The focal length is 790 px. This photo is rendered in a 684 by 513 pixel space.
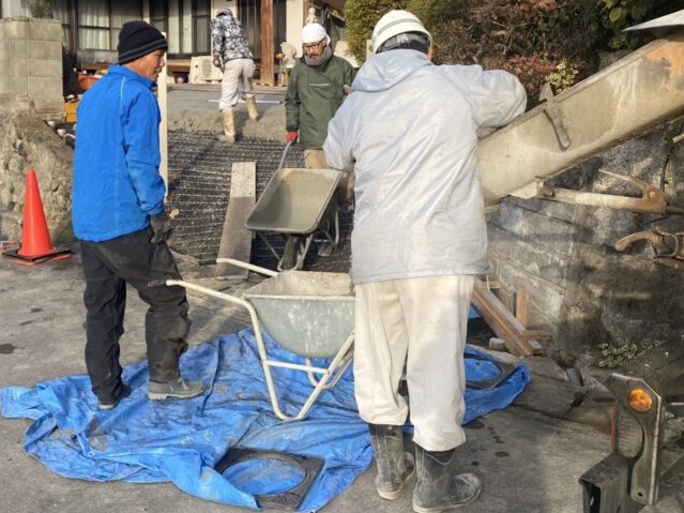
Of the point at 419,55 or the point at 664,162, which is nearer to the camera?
the point at 419,55

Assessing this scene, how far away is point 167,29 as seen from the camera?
67.7ft

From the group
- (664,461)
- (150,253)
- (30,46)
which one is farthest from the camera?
(30,46)

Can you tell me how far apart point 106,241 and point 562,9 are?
4053mm

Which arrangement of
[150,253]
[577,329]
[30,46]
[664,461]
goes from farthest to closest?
[30,46]
[577,329]
[150,253]
[664,461]

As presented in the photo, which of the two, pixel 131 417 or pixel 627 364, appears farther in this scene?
pixel 131 417

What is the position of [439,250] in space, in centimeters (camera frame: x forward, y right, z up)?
(298, 36, 3)

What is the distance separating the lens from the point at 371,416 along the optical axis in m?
3.27

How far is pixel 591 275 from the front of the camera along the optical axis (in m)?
5.19

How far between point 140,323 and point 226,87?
184 inches

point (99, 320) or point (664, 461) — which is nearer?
point (664, 461)

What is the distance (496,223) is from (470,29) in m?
1.92

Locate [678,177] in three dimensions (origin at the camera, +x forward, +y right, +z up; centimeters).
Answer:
(477, 201, 48)

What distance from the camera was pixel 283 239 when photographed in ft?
24.9

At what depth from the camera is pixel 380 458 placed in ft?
11.0

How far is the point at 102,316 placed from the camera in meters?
4.16

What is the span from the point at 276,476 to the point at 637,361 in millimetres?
1608

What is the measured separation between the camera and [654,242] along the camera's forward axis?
2850mm

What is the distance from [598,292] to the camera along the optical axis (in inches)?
202

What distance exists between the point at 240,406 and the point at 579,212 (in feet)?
8.43

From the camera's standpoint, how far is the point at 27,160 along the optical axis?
359 inches

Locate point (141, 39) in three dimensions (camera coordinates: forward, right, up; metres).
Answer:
(4.14, -1.07, 1.16)

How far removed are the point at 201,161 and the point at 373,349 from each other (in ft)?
21.9
